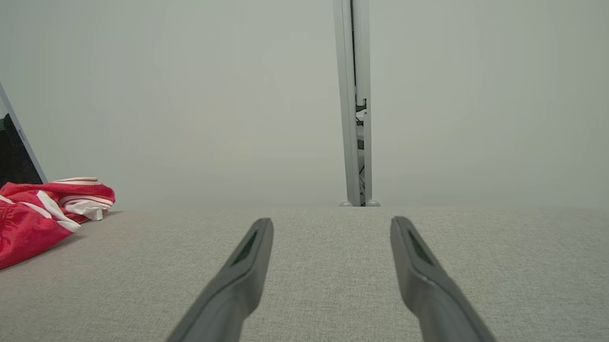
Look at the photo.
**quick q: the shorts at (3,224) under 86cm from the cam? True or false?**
true

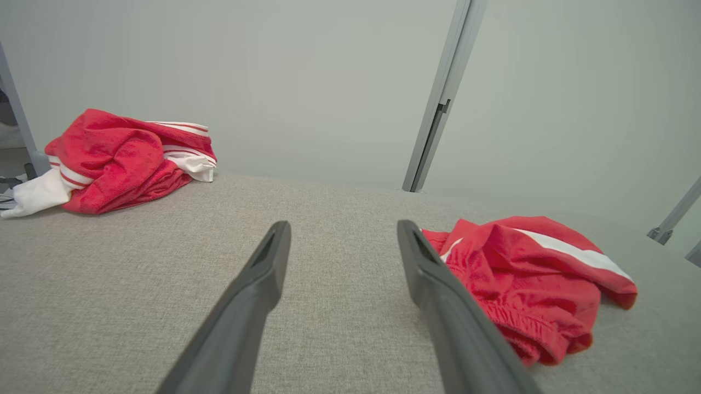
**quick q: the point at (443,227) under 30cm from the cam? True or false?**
false

